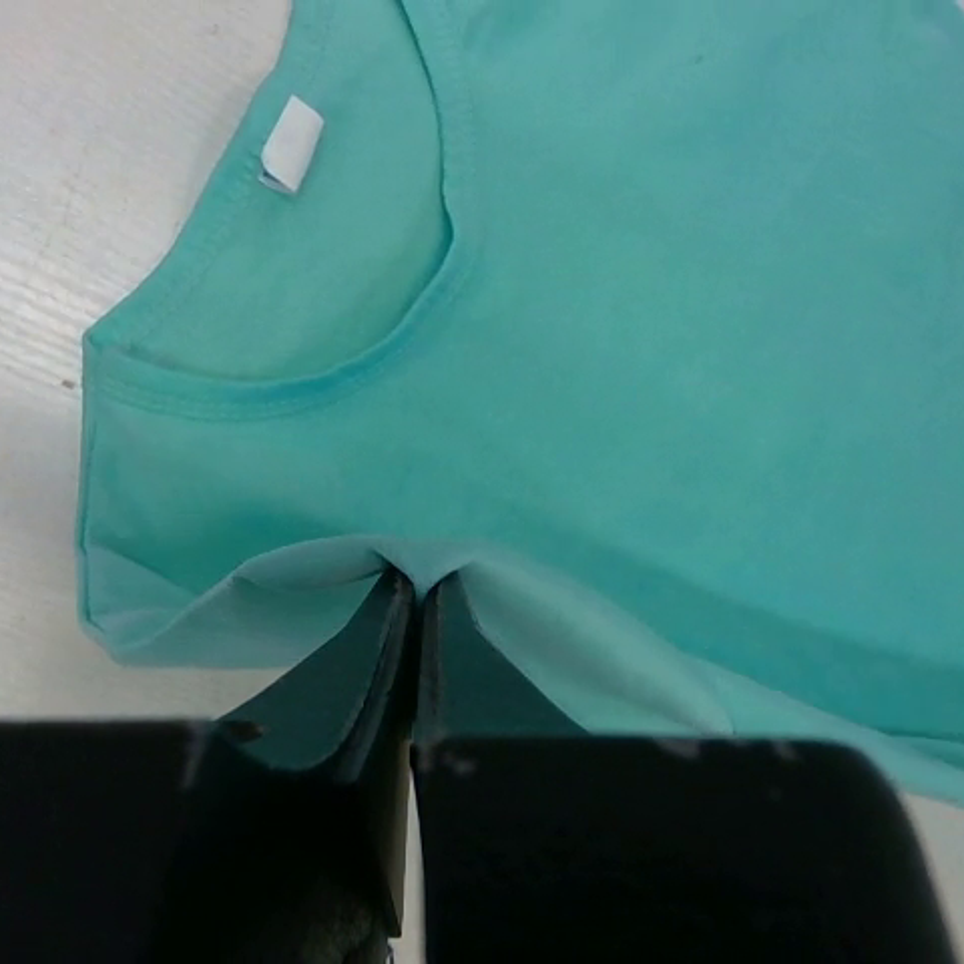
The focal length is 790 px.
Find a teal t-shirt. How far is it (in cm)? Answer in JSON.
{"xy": [675, 322], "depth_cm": 32.3}
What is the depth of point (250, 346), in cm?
26.4
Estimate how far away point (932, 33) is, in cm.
36.1
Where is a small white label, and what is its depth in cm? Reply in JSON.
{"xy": [292, 141], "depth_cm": 26.2}
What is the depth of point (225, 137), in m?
0.257
